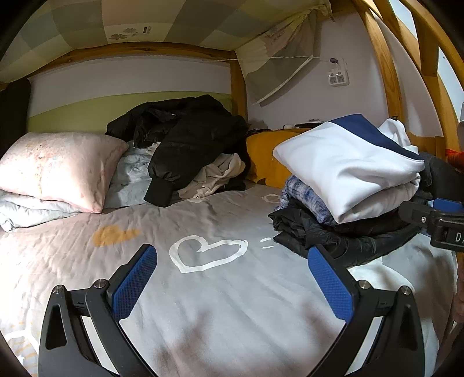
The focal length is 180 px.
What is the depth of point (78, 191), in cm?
41.7
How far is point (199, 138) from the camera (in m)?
0.666
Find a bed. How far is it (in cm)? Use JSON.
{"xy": [220, 290], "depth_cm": 20.0}
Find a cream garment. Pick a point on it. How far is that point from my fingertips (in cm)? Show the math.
Where the fingertips would meet: at (230, 239), depth ~ 13.1 cm
Cream garment: at (217, 177), depth ~ 68.5 cm
Forward = object depth - fingertip depth = 68.5 - 13.1 = 55.4 cm
Right of the fingertips ~ -5.0 cm
Down from the fingertips ~ -9.8 cm
Straight-line distance = sqrt(forward**2 + right**2 + down**2) = sqrt(55.4**2 + (-5.0)**2 + (-9.8)**2) = 56.5 cm
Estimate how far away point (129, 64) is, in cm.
74.0
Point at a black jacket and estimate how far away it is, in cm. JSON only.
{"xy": [188, 139], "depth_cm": 63.6}
